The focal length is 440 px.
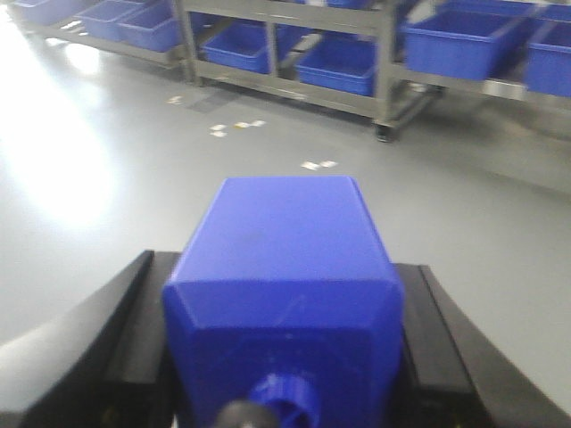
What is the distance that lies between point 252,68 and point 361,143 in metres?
0.807

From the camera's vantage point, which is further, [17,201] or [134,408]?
[17,201]

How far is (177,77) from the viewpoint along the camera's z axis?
304.0 cm

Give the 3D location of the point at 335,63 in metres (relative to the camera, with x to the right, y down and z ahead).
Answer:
(0.308, -0.677, 2.292)

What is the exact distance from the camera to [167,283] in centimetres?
8.3

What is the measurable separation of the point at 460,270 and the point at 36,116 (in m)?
2.459

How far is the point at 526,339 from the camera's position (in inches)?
46.63

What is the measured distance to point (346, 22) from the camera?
1954 mm

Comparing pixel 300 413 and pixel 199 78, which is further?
pixel 199 78

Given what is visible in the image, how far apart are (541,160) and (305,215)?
209.3 cm

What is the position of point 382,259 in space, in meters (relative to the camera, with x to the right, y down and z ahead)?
(0.021, 0.013, 0.086)

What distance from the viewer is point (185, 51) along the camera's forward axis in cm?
279.3

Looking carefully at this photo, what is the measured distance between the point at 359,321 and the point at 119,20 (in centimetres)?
324.2

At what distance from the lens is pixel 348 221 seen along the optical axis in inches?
4.01

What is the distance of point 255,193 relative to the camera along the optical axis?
121mm

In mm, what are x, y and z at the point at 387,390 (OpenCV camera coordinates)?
(21, 36, 82)

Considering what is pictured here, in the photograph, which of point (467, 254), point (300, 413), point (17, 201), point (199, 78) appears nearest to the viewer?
point (300, 413)

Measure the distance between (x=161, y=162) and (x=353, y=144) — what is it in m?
0.921

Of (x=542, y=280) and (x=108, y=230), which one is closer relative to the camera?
(x=542, y=280)

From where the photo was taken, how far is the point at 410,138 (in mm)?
2122

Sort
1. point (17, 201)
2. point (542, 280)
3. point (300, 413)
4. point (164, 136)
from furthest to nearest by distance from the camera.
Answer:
point (164, 136) → point (17, 201) → point (542, 280) → point (300, 413)

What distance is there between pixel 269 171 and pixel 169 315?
1890 millimetres

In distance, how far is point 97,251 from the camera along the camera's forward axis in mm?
1603
